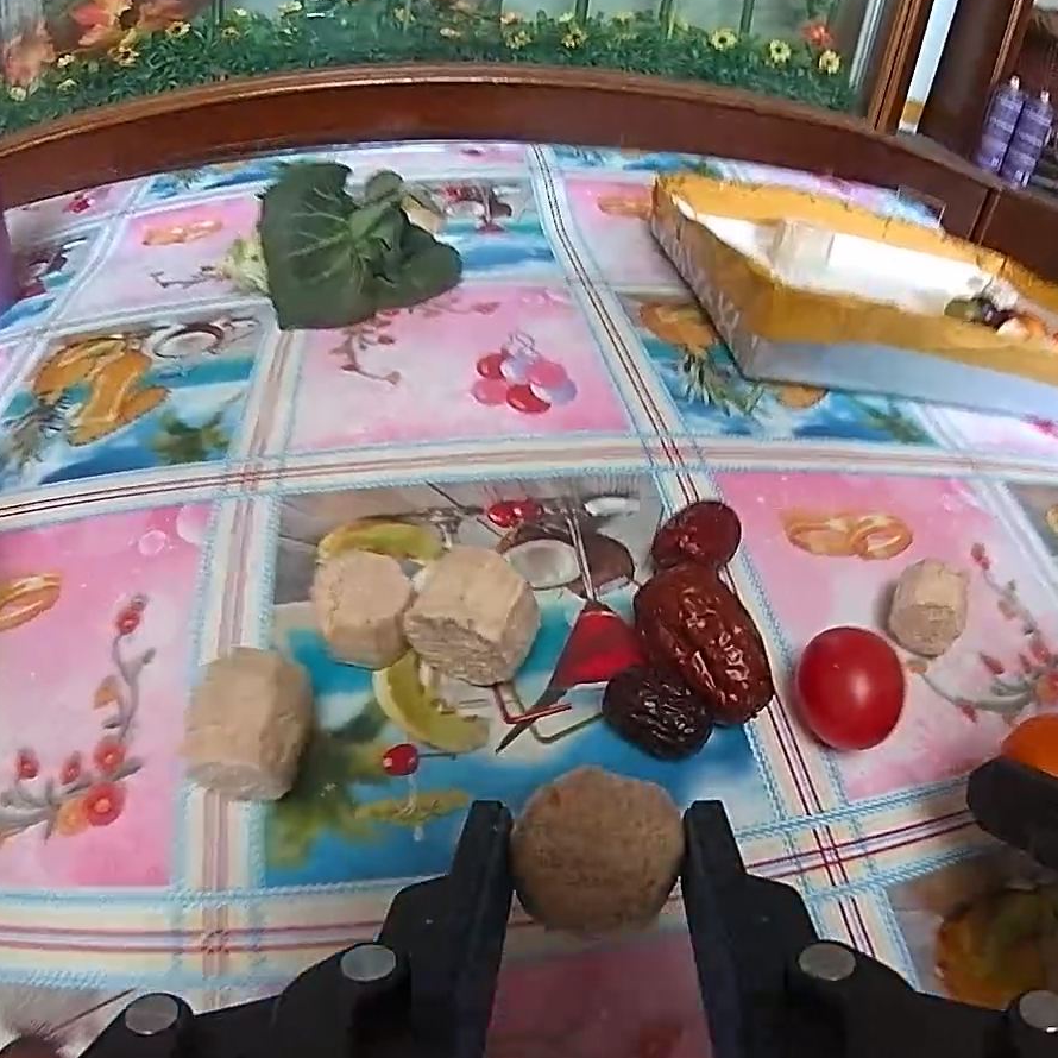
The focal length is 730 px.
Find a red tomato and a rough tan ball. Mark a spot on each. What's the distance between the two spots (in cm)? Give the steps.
Red tomato: at (849, 680), depth ≈ 17.4 cm
Rough tan ball: at (598, 841), depth ≈ 10.6 cm
Difference in the image plane ≈ 6.5 cm
Depth difference = 17.4 − 10.6 = 6.8 cm
Total distance = √(difference in the image plane² + depth difference²) = √(6.5² + 6.8²) = 9.4 cm
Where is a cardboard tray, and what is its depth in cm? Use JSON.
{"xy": [782, 332], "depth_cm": 27.4}
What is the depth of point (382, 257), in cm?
29.5
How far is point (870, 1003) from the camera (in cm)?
6.7
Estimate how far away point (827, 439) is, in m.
0.280
